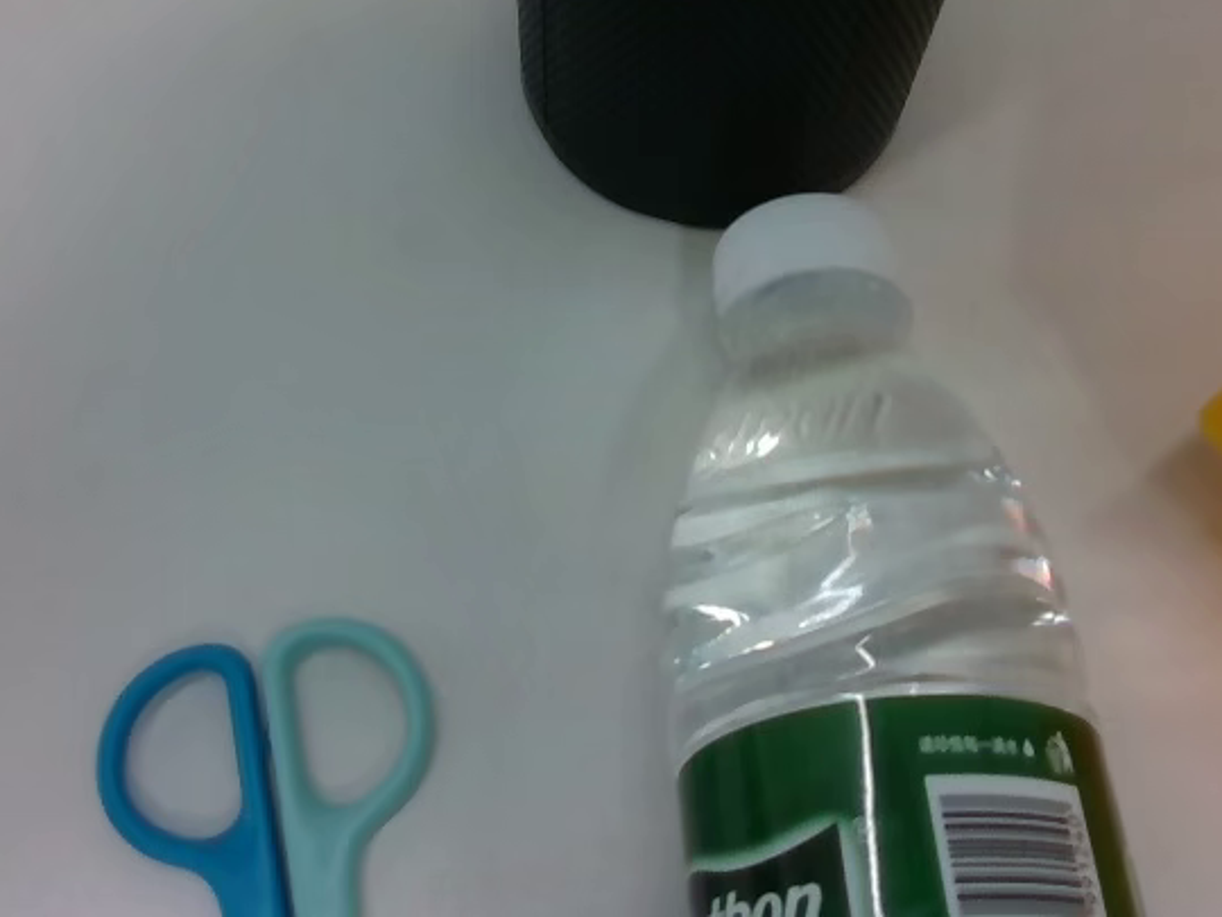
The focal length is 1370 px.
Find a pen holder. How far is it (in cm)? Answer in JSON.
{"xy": [747, 37], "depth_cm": 21.3}
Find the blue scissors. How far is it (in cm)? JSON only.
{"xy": [272, 757], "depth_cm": 22.0}
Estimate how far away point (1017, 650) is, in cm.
17.3
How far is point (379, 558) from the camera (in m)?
0.24
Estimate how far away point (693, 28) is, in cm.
21.2
